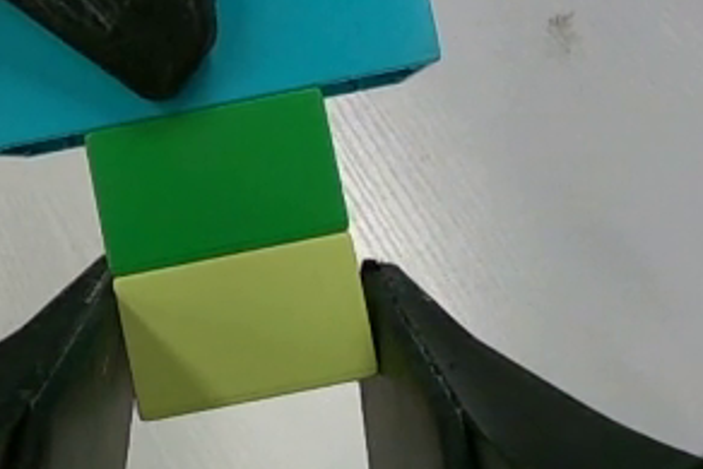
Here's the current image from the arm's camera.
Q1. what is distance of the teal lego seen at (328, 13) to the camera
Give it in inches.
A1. approximately 4.8 in

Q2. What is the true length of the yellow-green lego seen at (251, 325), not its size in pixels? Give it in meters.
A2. approximately 0.030 m

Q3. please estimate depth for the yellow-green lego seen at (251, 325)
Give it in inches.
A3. approximately 4.7 in

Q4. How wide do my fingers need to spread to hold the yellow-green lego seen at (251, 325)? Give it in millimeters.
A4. approximately 18 mm

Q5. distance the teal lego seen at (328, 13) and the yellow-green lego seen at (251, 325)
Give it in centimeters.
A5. approximately 4.1 cm

